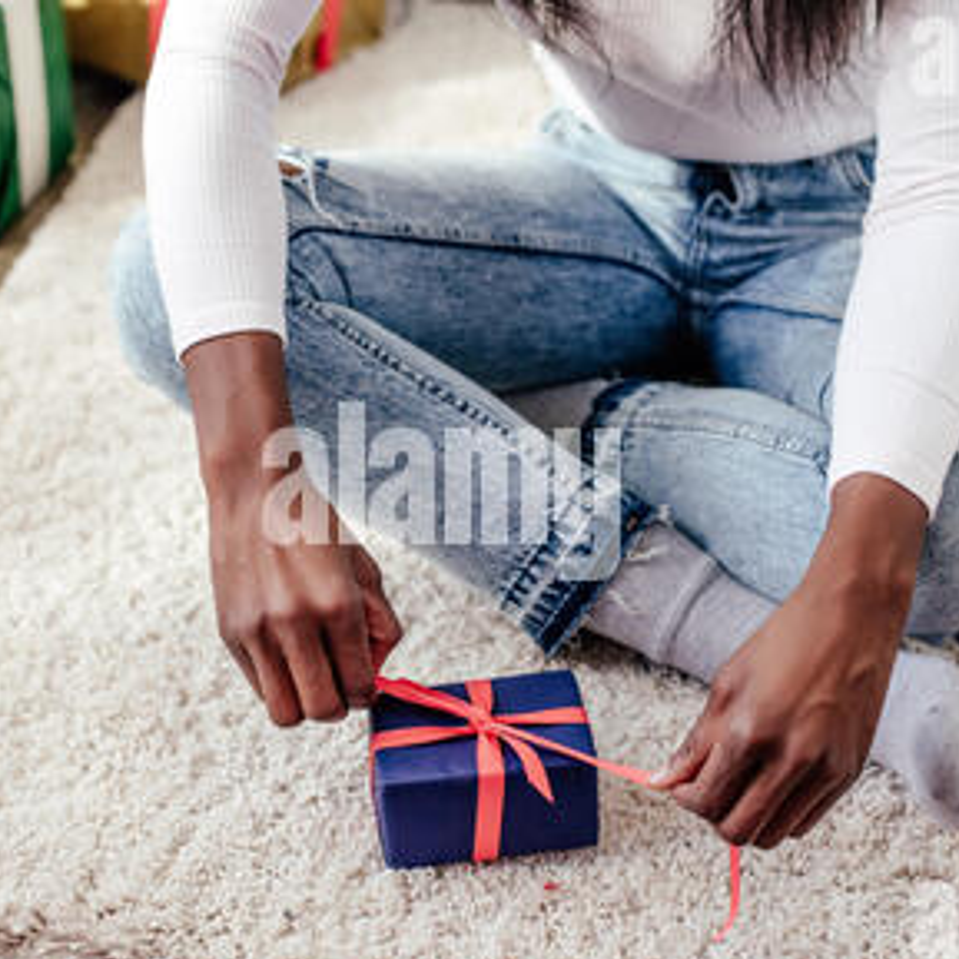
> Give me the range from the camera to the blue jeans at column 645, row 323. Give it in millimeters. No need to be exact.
1186 millimetres
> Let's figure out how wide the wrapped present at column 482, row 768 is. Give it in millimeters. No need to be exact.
106 millimetres
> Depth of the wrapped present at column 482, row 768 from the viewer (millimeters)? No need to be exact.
990 millimetres
